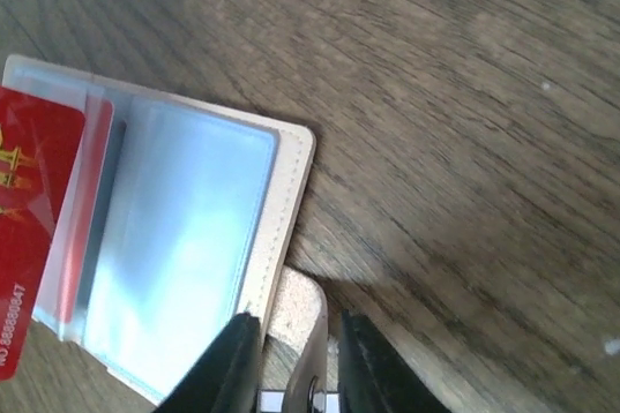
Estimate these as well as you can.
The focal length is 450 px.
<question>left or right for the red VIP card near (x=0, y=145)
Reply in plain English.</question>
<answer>Relative to the end effector, the red VIP card near (x=0, y=145) falls on the left.</answer>
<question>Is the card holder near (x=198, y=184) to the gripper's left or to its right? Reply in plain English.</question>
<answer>The card holder near (x=198, y=184) is positioned to the gripper's left.</answer>
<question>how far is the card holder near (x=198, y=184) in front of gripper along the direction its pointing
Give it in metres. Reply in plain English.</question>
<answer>Only counting the approach direction, the card holder near (x=198, y=184) is forward of the fingertip plane by 0.058 m.</answer>
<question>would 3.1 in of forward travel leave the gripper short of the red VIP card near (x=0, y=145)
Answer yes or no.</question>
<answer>No</answer>
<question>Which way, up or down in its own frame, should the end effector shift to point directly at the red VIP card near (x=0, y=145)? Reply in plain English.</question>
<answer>In the tool frame, the vertical direction toward the red VIP card near (x=0, y=145) is up.</answer>
